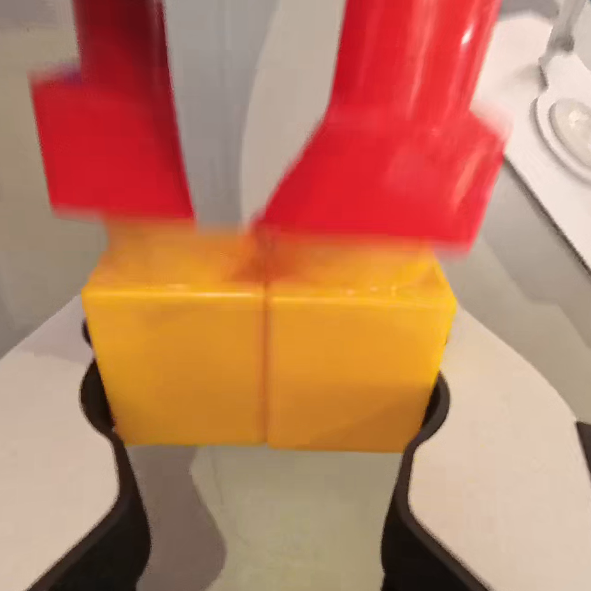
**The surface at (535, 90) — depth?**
About 40.9cm

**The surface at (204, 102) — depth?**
About 5.3cm

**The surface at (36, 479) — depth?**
About 7.2cm

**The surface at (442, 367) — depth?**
About 10.1cm

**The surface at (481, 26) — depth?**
About 6.9cm

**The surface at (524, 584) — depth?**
About 6.1cm

